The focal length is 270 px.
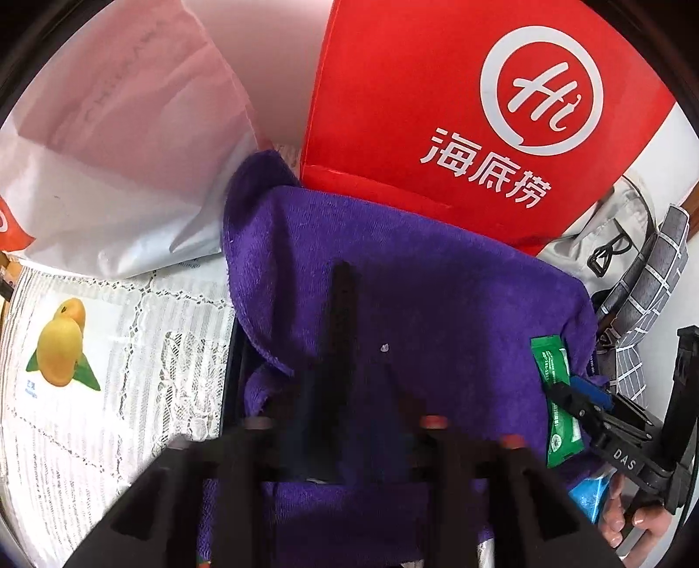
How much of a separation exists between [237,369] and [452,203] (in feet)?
0.533

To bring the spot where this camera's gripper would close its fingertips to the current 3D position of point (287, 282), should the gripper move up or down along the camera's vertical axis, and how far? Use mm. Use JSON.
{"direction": "up", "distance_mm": 47}

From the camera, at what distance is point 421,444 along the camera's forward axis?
6.9cm

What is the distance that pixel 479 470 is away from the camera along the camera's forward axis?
6.1cm

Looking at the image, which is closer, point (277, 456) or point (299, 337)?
point (277, 456)

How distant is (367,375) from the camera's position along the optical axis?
152 mm

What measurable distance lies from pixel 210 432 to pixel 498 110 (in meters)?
0.231

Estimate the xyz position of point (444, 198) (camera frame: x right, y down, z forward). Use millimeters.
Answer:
(66, -69, 159)

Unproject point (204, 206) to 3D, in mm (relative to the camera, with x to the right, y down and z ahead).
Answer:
(-77, -53, 126)

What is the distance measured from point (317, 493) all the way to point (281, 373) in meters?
0.071

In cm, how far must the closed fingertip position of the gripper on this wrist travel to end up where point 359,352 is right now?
2.9

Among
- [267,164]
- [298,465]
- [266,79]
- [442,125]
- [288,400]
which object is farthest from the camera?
[266,79]

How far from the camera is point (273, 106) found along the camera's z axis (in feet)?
0.616

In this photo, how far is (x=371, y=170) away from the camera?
0.147 meters

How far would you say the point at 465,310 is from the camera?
0.191 metres

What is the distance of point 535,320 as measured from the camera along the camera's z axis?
20.7cm

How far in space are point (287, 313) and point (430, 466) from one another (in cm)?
11.0

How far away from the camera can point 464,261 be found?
0.189 metres

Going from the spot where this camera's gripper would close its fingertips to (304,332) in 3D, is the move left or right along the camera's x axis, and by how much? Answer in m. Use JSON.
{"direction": "left", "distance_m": 0.023}

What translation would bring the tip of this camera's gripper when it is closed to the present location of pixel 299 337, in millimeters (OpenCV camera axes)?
(-26, -16, 19)

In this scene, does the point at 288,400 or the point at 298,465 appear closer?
the point at 298,465

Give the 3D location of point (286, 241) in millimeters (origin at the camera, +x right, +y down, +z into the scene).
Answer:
(-35, -37, 156)

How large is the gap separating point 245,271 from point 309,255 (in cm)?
5.0

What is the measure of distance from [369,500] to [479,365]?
0.120 meters

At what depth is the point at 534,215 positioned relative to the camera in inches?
6.22

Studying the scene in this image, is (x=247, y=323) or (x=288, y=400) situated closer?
(x=288, y=400)

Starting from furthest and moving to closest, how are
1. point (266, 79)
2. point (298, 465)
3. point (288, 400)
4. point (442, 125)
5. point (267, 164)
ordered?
point (266, 79)
point (267, 164)
point (442, 125)
point (288, 400)
point (298, 465)
